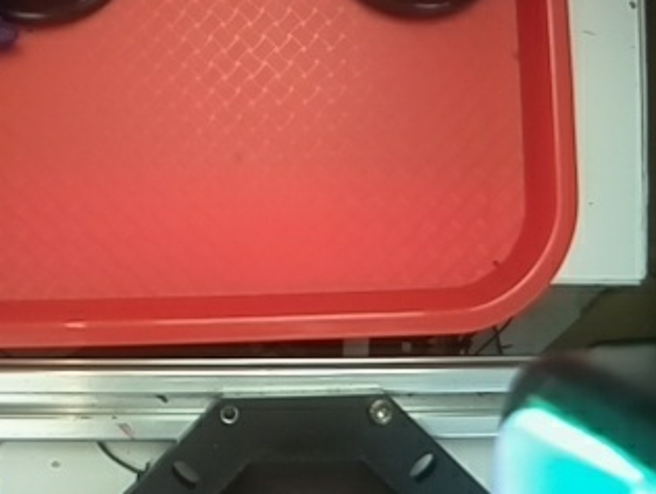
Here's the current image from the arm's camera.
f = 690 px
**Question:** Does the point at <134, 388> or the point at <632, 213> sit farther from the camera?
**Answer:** the point at <632, 213>

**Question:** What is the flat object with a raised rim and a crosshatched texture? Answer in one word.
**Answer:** Tray

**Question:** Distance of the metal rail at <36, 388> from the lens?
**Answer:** around 27.6 cm

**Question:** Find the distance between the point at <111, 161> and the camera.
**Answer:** around 28.9 cm

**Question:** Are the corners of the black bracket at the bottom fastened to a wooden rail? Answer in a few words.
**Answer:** No, the rail is metal.

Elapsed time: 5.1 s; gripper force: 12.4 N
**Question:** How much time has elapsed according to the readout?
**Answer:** The elapsed time is 5.1 s.

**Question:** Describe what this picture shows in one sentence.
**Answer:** A red tray with a woven-pattern surface sits on a white surface behind a silver metal rail with a black bracket, with dark round objects at the top edge and a glowing teal shape at the lower right.

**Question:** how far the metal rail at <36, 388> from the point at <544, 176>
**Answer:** around 23.6 cm

